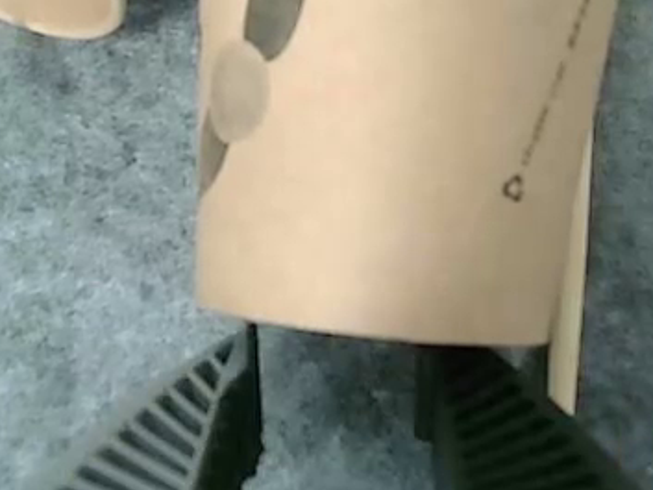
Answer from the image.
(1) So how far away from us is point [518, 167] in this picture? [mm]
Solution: 91 millimeters or so.
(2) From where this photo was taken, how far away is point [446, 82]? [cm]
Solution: Estimated at 8.7 centimeters.
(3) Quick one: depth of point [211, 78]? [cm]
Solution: Depth: 10.0 centimeters.
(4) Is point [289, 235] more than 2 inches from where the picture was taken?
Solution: Yes
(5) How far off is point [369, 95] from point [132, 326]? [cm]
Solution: Around 6.9 centimeters.
